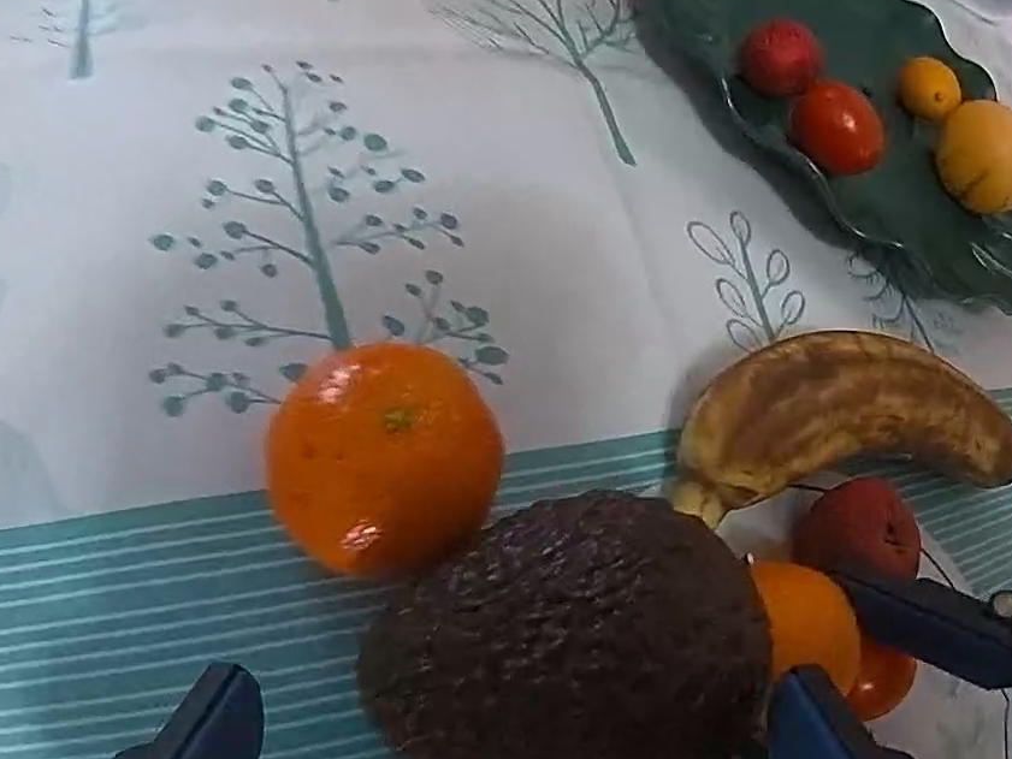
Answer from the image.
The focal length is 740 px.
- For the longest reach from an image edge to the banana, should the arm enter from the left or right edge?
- left
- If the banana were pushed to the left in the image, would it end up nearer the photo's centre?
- yes
